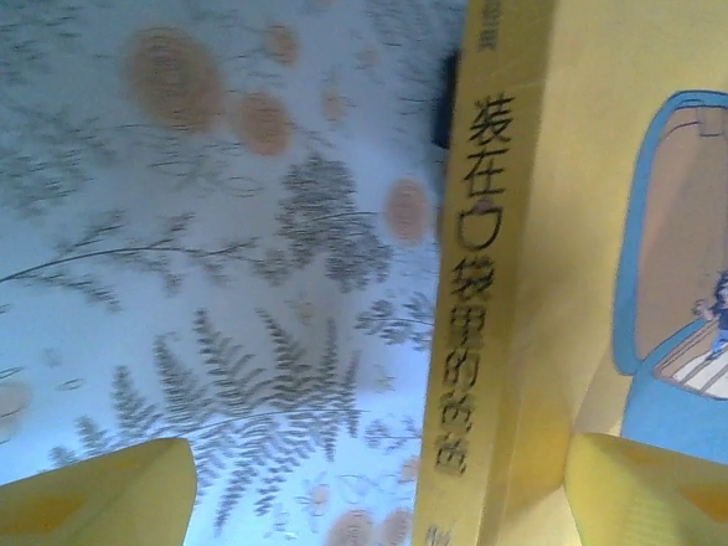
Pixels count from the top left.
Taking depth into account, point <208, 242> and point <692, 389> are 6.9in apart.
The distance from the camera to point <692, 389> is 4.3in.
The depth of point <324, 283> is 9.8in.
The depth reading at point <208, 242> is 8.1in.
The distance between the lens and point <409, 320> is 11.8in.
